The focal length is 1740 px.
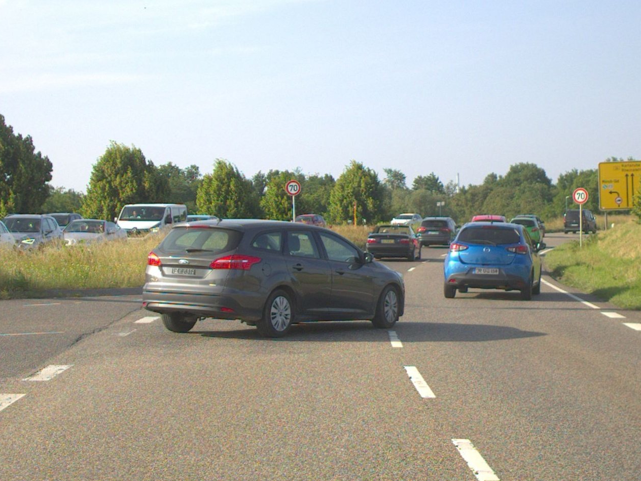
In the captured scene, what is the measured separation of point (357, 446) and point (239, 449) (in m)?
0.80

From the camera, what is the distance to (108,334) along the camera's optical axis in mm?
22539

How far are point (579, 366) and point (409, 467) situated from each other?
8.00m

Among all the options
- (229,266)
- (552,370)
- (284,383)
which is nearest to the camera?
(284,383)

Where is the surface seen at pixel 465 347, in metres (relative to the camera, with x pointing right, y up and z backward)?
(1.75, -1.28, -20.97)

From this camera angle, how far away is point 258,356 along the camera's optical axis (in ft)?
63.1

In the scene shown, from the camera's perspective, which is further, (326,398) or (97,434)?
(326,398)

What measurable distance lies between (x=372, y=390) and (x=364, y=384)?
0.51m

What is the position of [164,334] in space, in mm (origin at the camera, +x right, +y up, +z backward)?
(-2025, -1213, -22558)

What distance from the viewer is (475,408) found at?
14148mm

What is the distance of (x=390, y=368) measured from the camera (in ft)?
58.9

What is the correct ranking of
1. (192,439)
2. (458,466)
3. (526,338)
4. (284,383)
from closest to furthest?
1. (458,466)
2. (192,439)
3. (284,383)
4. (526,338)

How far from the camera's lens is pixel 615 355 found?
20.1 meters

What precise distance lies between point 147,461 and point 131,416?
257 centimetres

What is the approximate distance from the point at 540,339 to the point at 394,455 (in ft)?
38.1

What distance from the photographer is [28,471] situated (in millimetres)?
10438

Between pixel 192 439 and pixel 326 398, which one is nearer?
pixel 192 439

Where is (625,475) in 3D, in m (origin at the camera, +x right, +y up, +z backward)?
(1.85, -1.42, -10.56)

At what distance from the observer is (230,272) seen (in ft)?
69.5

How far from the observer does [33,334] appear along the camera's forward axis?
2236 centimetres

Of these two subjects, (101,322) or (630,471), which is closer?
(630,471)

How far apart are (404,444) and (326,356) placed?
741 cm

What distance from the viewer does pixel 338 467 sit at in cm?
1076
